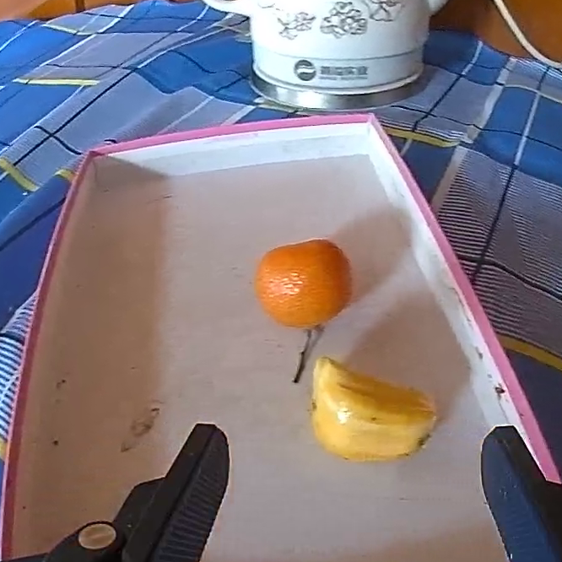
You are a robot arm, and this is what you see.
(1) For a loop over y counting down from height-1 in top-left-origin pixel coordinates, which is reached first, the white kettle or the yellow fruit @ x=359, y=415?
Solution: The yellow fruit
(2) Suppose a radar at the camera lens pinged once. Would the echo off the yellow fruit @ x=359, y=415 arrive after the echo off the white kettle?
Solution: No
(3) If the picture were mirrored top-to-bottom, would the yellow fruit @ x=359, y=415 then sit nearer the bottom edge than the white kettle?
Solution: No
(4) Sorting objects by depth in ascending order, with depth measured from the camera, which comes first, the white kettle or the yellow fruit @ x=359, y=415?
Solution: The yellow fruit
